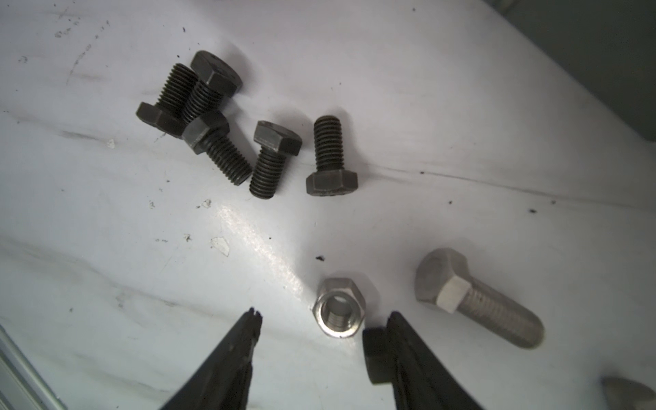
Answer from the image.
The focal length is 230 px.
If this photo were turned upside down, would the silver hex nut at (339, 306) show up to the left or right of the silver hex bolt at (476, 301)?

Right.

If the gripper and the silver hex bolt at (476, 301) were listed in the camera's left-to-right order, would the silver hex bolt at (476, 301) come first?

No.

